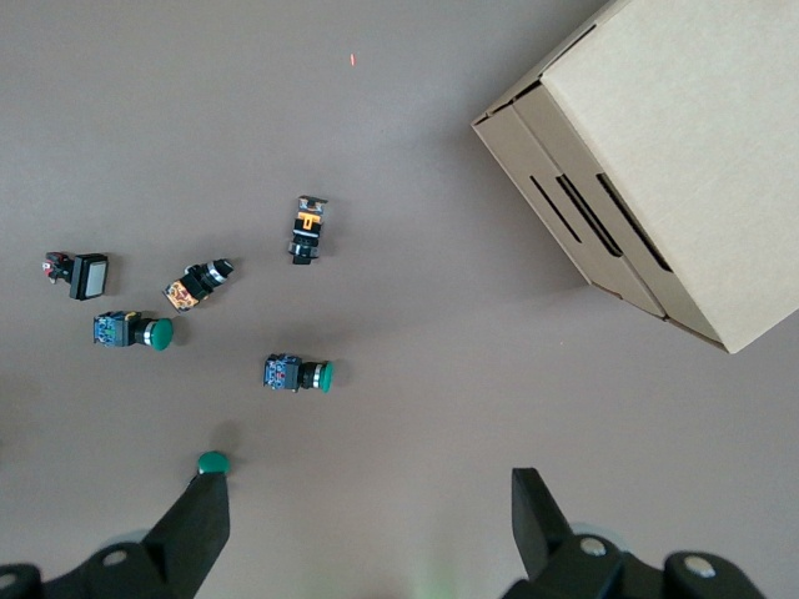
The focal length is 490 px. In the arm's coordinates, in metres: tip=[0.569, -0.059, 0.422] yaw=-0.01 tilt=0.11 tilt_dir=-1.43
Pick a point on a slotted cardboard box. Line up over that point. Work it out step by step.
Slotted cardboard box: pixel (647, 140)
Where the gripper would land: (383, 271)
Gap right in the picture ≈ 0.175 m
Gap up in the picture ≈ 0.125 m
Picture right, in the arm's axes = (cos(yaw), sin(yaw)) = (cos(-0.01), sin(-0.01)) = (1.000, -0.010)
Picture up, in the arm's axes = (-sin(yaw), cos(yaw)) = (0.010, 1.000)
Move = gap right × picture right + gap up × picture up = 0.175 × (1.000, -0.010) + 0.125 × (0.010, 1.000) = (0.176, 0.123) m
New position = tip + move = (0.569, -0.059) + (0.176, 0.123) = (0.745, 0.064) m
Distance to move = √(0.176² + 0.123²) = 0.215 m
Lined up already (within 0.02 m)? 0.215 ≥ 0.02, so no
